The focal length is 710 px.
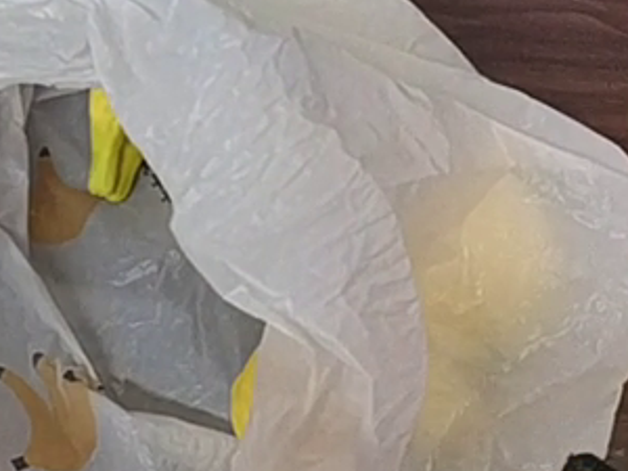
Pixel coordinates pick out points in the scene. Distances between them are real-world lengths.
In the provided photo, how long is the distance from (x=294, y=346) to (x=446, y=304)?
0.277ft

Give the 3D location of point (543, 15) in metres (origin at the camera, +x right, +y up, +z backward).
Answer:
(0.126, 0.114, -0.358)

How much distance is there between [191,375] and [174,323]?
0.086ft

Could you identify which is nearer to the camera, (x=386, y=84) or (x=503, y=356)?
(x=386, y=84)

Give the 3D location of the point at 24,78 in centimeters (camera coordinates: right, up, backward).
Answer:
(-8.2, 4.3, -18.6)

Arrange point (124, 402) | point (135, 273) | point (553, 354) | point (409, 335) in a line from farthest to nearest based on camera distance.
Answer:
point (135, 273)
point (124, 402)
point (553, 354)
point (409, 335)

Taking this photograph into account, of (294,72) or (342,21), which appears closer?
(294,72)

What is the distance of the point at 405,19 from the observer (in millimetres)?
297

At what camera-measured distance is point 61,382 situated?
0.927ft

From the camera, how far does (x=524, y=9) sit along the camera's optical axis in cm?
36.1

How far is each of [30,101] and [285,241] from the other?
0.871 ft

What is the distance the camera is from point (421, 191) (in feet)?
0.702

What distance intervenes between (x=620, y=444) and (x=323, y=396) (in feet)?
0.536

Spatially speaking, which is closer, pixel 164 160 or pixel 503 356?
pixel 164 160

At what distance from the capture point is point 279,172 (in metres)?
0.151

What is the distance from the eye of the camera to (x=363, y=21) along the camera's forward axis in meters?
0.289

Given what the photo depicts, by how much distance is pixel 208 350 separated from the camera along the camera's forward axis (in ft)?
0.979

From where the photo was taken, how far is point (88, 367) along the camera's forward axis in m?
0.291

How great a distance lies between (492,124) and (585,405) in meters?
0.098

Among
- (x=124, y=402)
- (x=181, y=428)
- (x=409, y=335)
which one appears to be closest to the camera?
(x=409, y=335)

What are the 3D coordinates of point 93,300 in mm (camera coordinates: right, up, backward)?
(-101, -31, -317)

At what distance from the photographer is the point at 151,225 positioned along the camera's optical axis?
0.333 meters

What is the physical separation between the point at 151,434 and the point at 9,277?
0.103m
